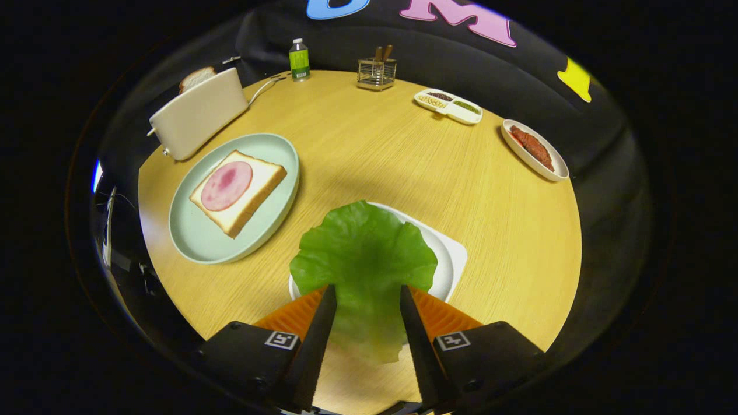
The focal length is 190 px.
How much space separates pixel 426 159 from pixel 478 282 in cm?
19.9

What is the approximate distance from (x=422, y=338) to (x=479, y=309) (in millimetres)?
124

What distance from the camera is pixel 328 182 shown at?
232 millimetres

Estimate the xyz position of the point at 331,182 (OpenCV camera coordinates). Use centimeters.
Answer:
(-4.7, -3.6, 23.2)

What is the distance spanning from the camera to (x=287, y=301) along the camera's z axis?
154mm

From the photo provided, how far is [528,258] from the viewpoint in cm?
17.8

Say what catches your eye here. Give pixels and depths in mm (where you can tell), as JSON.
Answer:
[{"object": "lettuce leaf", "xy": [363, 260]}, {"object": "bread", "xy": [237, 193], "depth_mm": 184}, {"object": "smooth white tray", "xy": [453, 260], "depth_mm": 171}, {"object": "round wooden table", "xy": [374, 149], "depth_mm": 268}, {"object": "plate", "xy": [193, 236]}]

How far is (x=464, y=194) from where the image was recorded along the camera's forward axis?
0.749 ft

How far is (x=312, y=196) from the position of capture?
220mm

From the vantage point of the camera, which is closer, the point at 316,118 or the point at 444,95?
the point at 316,118

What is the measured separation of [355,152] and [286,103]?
0.284m

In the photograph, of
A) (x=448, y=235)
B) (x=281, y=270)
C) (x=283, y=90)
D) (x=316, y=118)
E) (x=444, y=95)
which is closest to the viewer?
(x=281, y=270)

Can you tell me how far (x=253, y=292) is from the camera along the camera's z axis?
154mm

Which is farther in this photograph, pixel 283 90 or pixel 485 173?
pixel 283 90

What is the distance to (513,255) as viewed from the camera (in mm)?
182

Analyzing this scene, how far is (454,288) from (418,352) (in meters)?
0.105

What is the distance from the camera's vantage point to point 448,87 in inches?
17.70

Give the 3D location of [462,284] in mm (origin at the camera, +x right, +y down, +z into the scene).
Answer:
(96, 91, 166)
